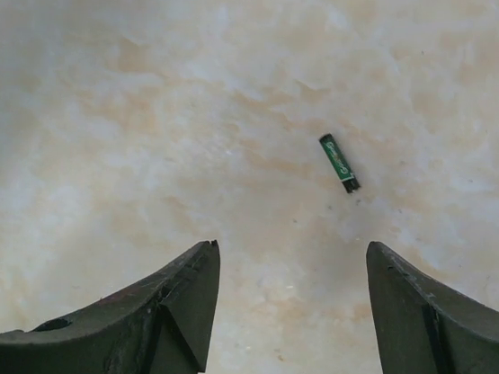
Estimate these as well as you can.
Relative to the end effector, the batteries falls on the right.
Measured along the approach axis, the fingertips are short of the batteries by 10.4 centimeters.
